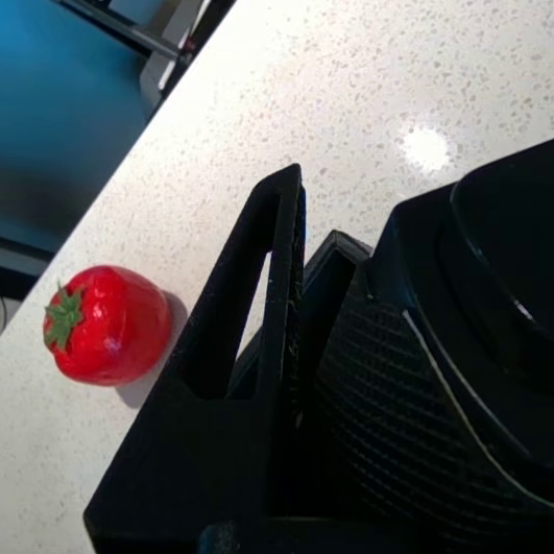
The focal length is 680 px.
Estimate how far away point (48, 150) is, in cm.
176.9
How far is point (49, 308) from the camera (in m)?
0.437
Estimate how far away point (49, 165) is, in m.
1.799
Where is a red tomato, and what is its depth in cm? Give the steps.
Position in the image: (107, 313)
Edges: (44, 325), (171, 325)
Apparent span = 171 − 44 = 127 px
Actual span ≈ 8.0 cm
Distance from the camera = focal length × actual span / apparent span = 680 × 8.0 / 127 = 42.8 cm
